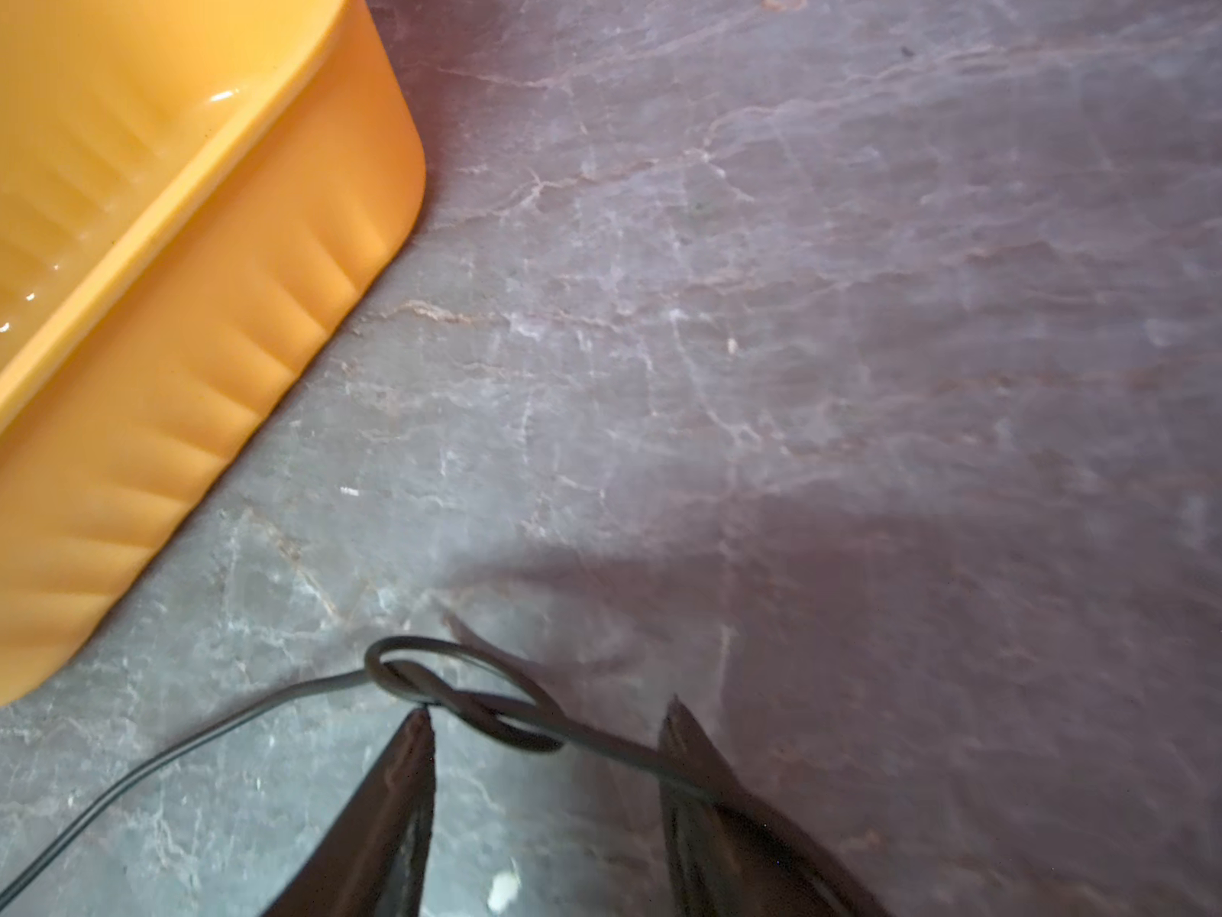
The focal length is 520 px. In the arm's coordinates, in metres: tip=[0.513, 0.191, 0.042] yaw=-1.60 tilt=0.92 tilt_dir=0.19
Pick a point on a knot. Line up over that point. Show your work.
Knot: at (402, 676)
Going straight down, the gripper lands at: (558, 731)
Offset right in the image ≈ -0.040 m
Offset up in the image ≈ 0.011 m
Image right, in the arm's axes = (cos(yaw), sin(yaw)) = (cos(-1.60), sin(-1.60)) = (-0.029, -1.000)
Image up, in the arm's axes = (-sin(yaw), cos(yaw)) = (1.000, -0.029)
Move = offset right · image right + offset up · image up = -0.040 · (-0.029, -1.000) + 0.011 · (1.000, -0.029) = (0.012, 0.040) m
Target = tip + move = (0.513, 0.191) + (0.012, 0.040) = (0.525, 0.231) m
Distance to move = √(0.012² + 0.040²) = 0.042 m
Lined up before the move (within 0.02 m)? 0.042 ≥ 0.02, so no
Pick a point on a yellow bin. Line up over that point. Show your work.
Yellow bin: at (116, 199)
Going straight down, the gripper lands at: (558, 731)
Offset right in the image ≈ -0.183 m
Offset up in the image ≈ 0.186 m
Image right, in the arm's axes = (cos(yaw), sin(yaw)) = (cos(-1.60), sin(-1.60)) = (-0.029, -1.000)
Image up, in the arm's axes = (-sin(yaw), cos(yaw)) = (1.000, -0.029)
Move = offset right · image right + offset up · image up = -0.183 · (-0.029, -1.000) + 0.186 · (1.000, -0.029) = (0.191, 0.178) m
Target = tip + move = (0.513, 0.191) + (0.191, 0.178) = (0.704, 0.369) m
Distance to move = √(0.191² + 0.178²) = 0.261 m
Lined up before the move (within 0.02 m)? 0.261 ≥ 0.02, so no
